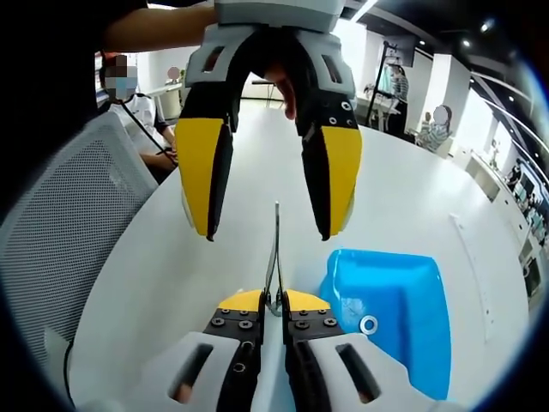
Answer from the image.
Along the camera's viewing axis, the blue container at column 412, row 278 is 141 millimetres out.
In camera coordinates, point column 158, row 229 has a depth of 192 millimetres.
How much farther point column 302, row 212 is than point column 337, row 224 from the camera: 157 millimetres.
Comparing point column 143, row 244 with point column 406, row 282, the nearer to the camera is point column 406, row 282.
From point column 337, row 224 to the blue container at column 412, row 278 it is 150 millimetres.
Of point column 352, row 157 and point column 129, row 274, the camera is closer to point column 352, row 157.
